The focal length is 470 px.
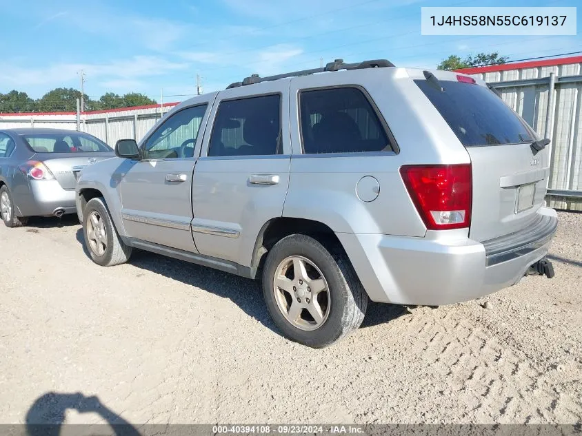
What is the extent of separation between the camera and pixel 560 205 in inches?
311

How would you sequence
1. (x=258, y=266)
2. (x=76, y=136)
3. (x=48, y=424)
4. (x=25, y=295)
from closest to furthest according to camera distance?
(x=48, y=424) → (x=258, y=266) → (x=25, y=295) → (x=76, y=136)

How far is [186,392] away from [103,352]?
0.86 metres

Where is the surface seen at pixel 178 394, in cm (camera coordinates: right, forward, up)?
(-68, 285, -106)

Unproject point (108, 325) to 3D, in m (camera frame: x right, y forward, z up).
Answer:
(-1.47, 3.80, -0.86)

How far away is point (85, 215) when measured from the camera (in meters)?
5.59

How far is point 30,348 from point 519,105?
8.37 m

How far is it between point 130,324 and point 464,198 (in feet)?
8.94

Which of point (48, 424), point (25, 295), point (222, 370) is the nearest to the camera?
point (48, 424)

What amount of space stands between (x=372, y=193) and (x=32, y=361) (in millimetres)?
2548

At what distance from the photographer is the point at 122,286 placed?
473 centimetres

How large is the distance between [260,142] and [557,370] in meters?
2.56

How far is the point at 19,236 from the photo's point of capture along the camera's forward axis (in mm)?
7015

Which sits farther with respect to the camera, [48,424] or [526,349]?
[526,349]

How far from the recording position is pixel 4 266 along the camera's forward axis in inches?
212

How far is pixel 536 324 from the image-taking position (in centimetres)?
363

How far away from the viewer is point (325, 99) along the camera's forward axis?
10.9 ft

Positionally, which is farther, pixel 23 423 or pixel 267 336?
pixel 267 336

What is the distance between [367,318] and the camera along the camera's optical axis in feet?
12.6

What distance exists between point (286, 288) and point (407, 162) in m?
1.29

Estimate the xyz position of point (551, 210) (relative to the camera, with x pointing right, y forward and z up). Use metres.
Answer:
(2.11, 3.84, 0.06)

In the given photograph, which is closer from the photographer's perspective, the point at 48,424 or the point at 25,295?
the point at 48,424

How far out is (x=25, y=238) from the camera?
6878mm
